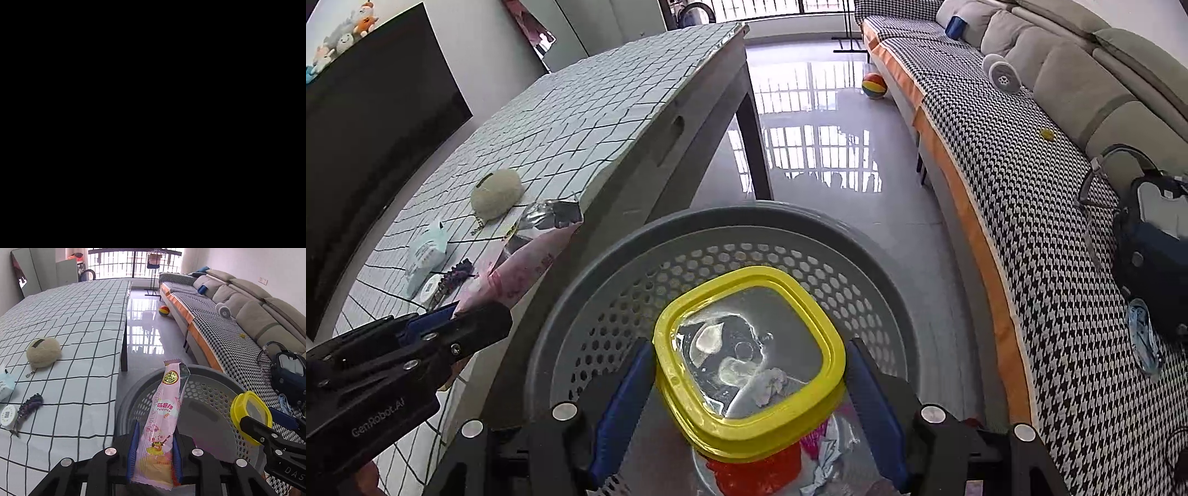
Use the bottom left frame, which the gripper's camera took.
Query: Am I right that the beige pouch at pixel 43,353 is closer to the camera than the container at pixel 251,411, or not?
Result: nope
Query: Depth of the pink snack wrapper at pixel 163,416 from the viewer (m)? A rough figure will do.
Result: It's about 0.10 m away.
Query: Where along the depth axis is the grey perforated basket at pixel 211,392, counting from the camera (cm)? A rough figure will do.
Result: Estimated at 31 cm.
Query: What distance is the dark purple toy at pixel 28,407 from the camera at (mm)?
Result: Approximately 145 mm.
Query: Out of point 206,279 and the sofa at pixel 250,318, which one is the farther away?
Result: Point 206,279 is further.
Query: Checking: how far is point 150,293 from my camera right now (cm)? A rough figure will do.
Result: 309 cm, roughly.
